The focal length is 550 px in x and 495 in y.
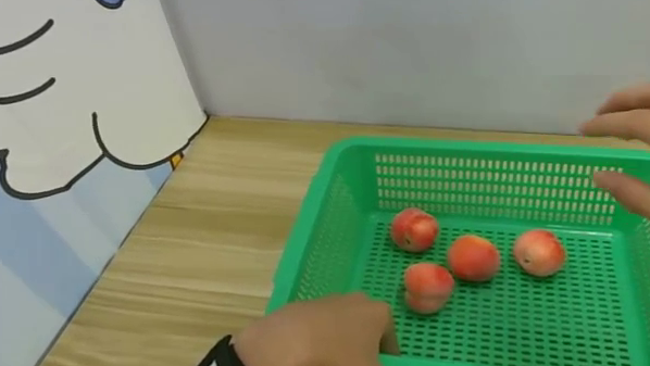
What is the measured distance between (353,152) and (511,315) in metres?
0.233

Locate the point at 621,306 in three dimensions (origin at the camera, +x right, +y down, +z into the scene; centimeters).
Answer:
(28.0, 12.9, 51.9)

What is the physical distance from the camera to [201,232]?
0.662 meters

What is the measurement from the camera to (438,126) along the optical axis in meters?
0.755

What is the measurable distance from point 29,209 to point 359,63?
0.411 m

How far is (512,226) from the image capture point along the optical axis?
600 mm

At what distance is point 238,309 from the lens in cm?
59.4

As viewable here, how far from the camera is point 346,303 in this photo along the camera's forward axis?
41.6 centimetres

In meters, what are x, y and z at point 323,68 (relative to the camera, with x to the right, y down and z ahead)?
(-0.002, -0.172, 0.737)

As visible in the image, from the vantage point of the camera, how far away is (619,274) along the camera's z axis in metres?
0.541

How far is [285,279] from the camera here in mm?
487

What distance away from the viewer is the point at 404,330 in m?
0.541

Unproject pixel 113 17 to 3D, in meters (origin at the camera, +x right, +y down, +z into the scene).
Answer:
(-0.232, -0.202, 0.611)

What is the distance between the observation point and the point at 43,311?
1.929 feet

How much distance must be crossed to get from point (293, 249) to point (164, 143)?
0.308 m
